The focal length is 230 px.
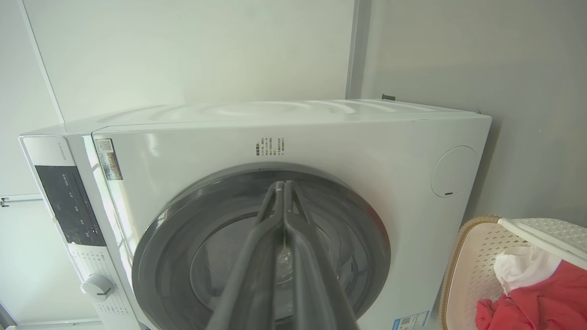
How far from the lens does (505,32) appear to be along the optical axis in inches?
16.42

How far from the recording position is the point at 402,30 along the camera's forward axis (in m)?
0.730

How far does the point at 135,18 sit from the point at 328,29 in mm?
698

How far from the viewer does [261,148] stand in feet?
1.245

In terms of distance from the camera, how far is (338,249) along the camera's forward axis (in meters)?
0.461

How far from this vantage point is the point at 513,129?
16.61 inches

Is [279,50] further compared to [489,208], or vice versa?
[279,50]

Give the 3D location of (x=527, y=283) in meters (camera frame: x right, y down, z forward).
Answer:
(0.383, 0.163, 0.353)

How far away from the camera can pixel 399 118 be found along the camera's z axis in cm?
40.7

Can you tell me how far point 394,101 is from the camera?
0.803 m

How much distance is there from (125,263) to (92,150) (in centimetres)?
24.2

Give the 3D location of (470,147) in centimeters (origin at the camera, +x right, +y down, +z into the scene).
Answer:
(35.5, -7.2, 44.8)

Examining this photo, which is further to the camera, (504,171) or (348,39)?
(348,39)

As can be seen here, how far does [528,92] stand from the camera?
38.9 cm

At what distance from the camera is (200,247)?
1.420 ft

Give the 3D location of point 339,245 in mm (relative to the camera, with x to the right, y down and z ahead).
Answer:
(92, 125, 459)

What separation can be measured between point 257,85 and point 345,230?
73.4 centimetres

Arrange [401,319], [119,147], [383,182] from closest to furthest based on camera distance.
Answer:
[119,147]
[383,182]
[401,319]

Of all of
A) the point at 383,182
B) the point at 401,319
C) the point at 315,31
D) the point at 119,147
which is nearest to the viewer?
the point at 119,147

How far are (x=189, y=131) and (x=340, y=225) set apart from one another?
0.314m

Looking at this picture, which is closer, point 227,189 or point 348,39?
point 227,189

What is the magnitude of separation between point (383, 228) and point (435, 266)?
230 mm

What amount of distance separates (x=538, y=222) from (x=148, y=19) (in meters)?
1.162
